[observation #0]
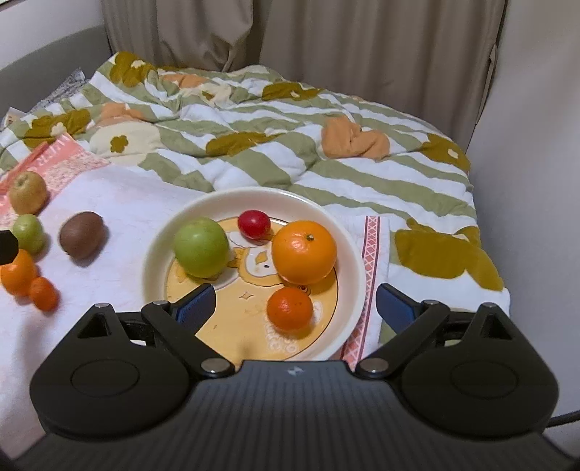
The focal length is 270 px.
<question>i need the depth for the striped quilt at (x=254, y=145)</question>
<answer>The striped quilt at (x=254, y=145) lies at roughly 0.685m from the camera.</answer>
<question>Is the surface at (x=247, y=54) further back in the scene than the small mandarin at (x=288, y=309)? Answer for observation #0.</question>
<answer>yep</answer>
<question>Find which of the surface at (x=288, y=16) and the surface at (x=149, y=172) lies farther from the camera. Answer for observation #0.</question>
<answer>Comparing the surface at (x=288, y=16) with the surface at (x=149, y=172), the object at greater depth is the surface at (x=288, y=16).</answer>
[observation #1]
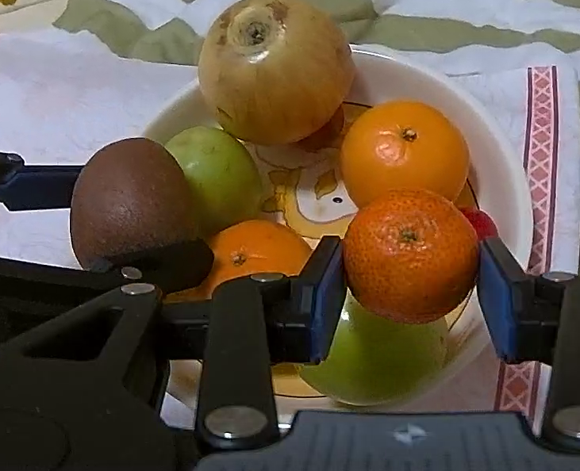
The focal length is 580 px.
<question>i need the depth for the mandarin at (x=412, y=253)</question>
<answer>The mandarin at (x=412, y=253) appears at a camera distance of 0.127m.</answer>
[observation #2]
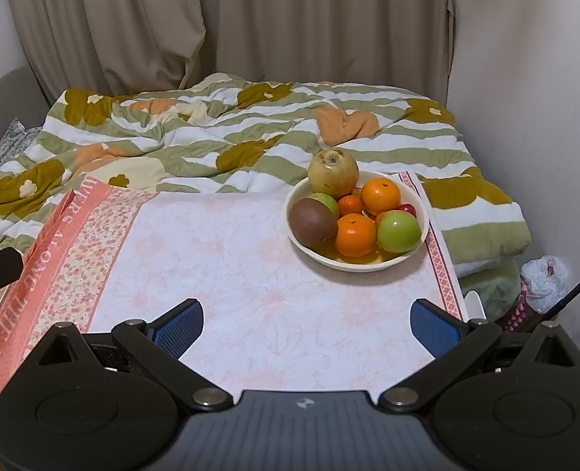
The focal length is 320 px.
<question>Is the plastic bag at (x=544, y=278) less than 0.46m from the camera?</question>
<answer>nope</answer>
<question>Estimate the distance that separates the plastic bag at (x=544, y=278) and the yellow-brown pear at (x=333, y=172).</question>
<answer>The vector from the plastic bag at (x=544, y=278) to the yellow-brown pear at (x=333, y=172) has a length of 0.666m.</answer>
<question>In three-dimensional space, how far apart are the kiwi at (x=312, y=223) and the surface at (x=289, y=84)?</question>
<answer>The distance from the kiwi at (x=312, y=223) to the surface at (x=289, y=84) is 1.100m.</answer>
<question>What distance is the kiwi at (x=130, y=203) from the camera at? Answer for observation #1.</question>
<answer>The depth at the kiwi at (x=130, y=203) is 0.233m.</answer>
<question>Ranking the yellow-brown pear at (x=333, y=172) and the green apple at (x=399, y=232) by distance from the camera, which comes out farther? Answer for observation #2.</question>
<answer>Comparing the green apple at (x=399, y=232) and the yellow-brown pear at (x=333, y=172), the more distant object is the yellow-brown pear.</answer>
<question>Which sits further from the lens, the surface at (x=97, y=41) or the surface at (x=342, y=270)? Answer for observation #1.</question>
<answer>Of the two, the surface at (x=342, y=270) and the surface at (x=97, y=41), the farther is the surface at (x=97, y=41).</answer>
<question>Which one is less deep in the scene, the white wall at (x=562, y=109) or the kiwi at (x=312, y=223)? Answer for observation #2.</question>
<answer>Checking the white wall at (x=562, y=109) against the kiwi at (x=312, y=223), the one with less depth is the kiwi.</answer>
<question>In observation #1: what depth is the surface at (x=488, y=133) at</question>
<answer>In camera coordinates, the surface at (x=488, y=133) has a depth of 0.262m.</answer>
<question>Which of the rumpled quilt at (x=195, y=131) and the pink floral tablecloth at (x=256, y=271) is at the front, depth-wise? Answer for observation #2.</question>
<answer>Measured from the camera, the closer of the rumpled quilt at (x=195, y=131) and the pink floral tablecloth at (x=256, y=271) is the pink floral tablecloth.</answer>
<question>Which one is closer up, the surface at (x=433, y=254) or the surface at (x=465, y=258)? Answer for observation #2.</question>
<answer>Comparing the surface at (x=433, y=254) with the surface at (x=465, y=258), the nearer to the camera is the surface at (x=433, y=254).</answer>
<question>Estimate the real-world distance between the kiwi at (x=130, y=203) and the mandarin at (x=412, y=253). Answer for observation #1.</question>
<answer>Measured point to point, the kiwi at (x=130, y=203) and the mandarin at (x=412, y=253) are 0.141m apart.</answer>
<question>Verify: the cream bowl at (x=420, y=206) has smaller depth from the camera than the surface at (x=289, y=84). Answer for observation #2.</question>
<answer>yep</answer>
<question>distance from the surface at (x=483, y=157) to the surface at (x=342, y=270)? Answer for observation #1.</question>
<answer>The vector from the surface at (x=483, y=157) to the surface at (x=342, y=270) has a length of 0.158m.</answer>
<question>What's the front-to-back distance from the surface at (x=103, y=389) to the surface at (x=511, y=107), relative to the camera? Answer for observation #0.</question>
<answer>The camera's distance to the surface at (x=511, y=107) is greater than its distance to the surface at (x=103, y=389) by 0.612m.</answer>
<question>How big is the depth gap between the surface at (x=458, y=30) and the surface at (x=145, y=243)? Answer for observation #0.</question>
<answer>Seen from the camera, the surface at (x=458, y=30) lies further off than the surface at (x=145, y=243) by about 0.512m.</answer>
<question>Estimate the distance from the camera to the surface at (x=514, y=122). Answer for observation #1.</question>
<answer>The distance from the camera to the surface at (x=514, y=122) is 0.308m.</answer>
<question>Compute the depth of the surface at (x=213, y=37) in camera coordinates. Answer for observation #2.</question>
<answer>The depth of the surface at (x=213, y=37) is 1.262m.</answer>
